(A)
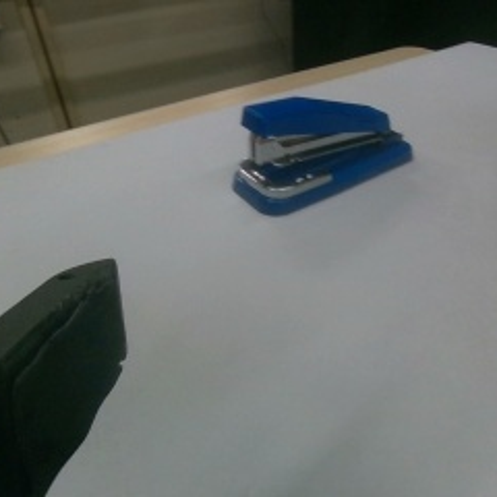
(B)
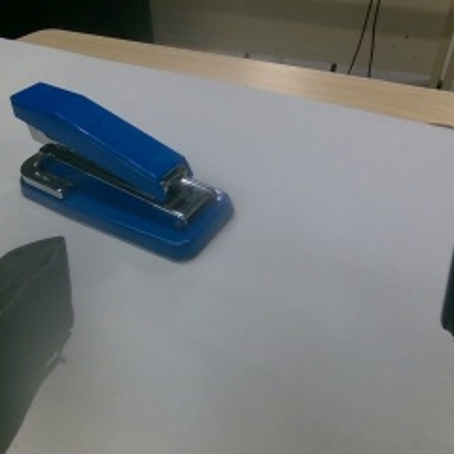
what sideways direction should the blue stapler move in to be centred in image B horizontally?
right
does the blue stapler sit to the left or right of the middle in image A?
right
